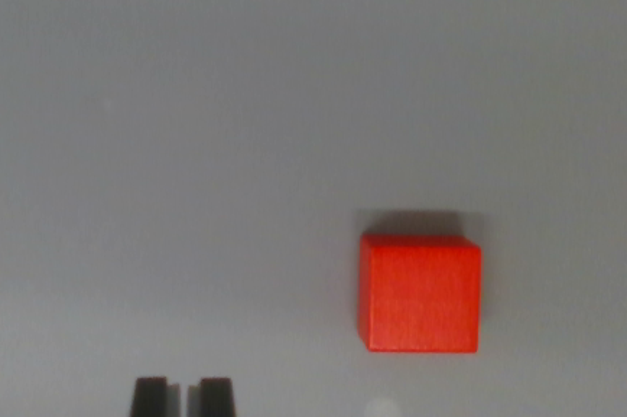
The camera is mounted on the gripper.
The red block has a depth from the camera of 357 millimeters.
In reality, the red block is 47 millimeters wide.
